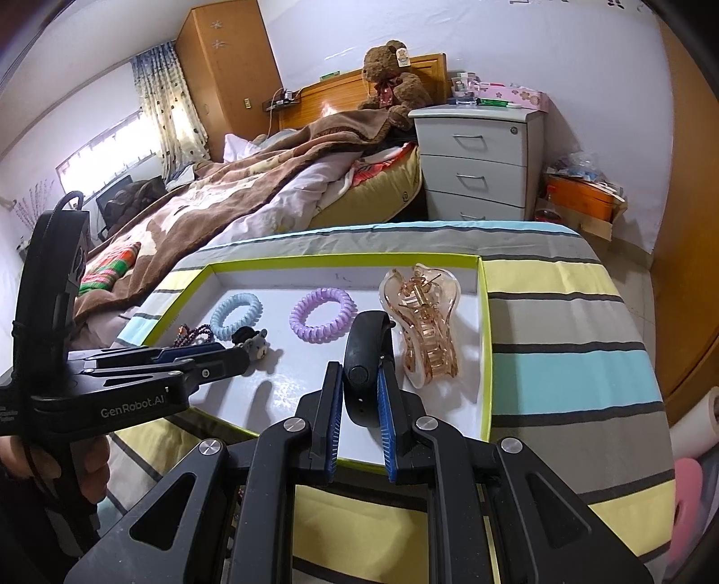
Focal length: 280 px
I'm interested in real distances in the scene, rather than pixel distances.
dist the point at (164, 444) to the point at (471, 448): 213 mm
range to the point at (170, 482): 48 mm
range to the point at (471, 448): 67 mm
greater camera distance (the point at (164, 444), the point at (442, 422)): The point at (164, 444)
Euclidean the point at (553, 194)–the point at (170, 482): 1137 mm
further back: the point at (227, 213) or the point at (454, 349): The point at (227, 213)
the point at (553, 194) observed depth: 767 mm
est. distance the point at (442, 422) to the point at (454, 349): 66 mm
